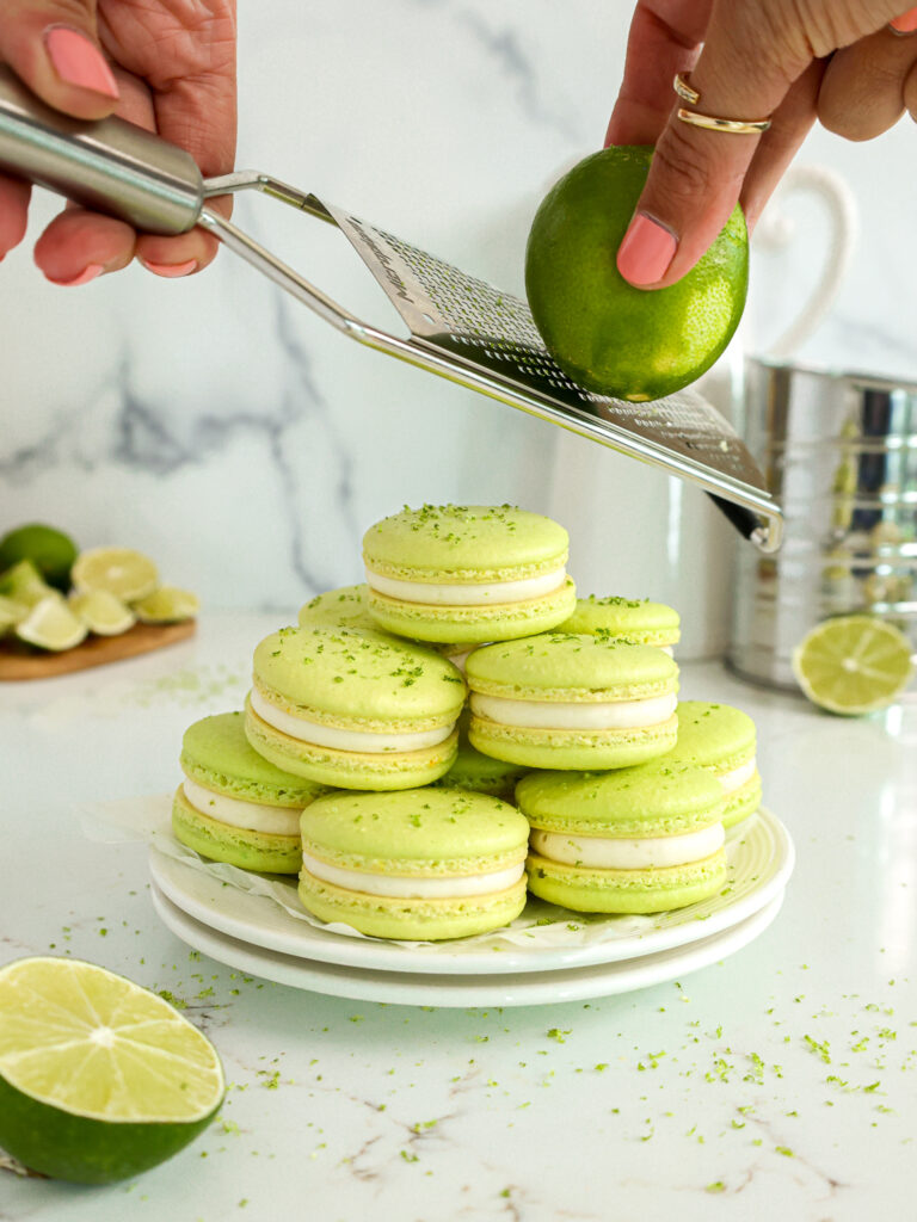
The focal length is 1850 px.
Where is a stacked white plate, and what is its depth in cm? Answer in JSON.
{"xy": [481, 961], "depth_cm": 38.8}
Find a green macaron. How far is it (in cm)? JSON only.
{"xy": [414, 862], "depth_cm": 39.9}
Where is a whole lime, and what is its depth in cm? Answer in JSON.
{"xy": [609, 304], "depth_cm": 40.5}
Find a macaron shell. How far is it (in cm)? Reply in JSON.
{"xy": [411, 911], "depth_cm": 40.0}
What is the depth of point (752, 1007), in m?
0.416
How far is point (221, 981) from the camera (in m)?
0.421
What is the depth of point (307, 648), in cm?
44.4
